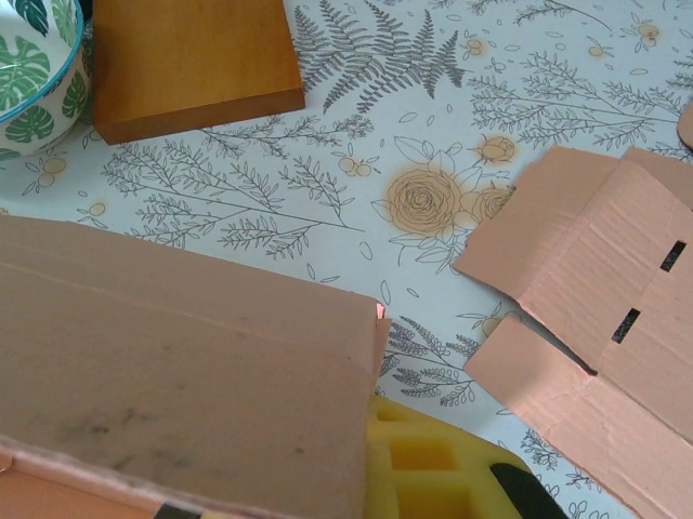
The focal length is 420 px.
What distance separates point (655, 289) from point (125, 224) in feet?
0.89

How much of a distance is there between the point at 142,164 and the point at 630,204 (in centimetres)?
26.3

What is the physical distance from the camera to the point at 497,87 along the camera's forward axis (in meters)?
0.26

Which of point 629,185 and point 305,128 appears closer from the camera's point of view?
point 629,185

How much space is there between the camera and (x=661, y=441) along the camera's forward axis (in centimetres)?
17.6

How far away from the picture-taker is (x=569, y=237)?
20.1cm

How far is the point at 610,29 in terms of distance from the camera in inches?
11.08

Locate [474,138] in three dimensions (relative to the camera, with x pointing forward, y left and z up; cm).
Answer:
(24.9, -7.4, 7.1)

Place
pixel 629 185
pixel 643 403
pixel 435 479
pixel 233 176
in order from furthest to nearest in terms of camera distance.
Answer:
1. pixel 233 176
2. pixel 629 185
3. pixel 643 403
4. pixel 435 479

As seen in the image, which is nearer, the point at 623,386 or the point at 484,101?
the point at 623,386

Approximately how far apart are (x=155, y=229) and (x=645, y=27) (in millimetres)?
340

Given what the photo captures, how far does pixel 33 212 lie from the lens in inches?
9.18

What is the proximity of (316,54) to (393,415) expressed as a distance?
0.837ft

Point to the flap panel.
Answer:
(185, 369)

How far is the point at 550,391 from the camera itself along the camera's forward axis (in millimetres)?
188

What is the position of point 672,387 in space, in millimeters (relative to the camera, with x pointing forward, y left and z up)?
(182, -141, -56)

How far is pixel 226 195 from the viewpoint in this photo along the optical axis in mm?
236

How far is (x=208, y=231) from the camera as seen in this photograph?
0.747ft
